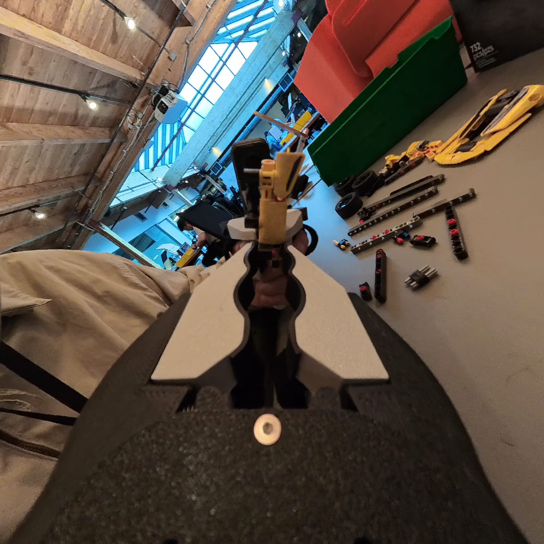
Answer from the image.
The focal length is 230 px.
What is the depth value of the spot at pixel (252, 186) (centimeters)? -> 12.8
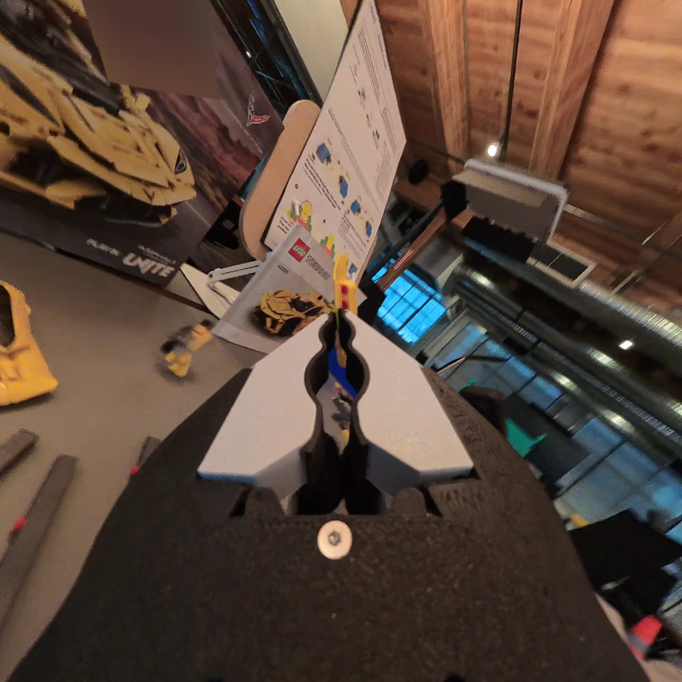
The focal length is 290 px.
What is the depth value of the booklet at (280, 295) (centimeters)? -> 42.5
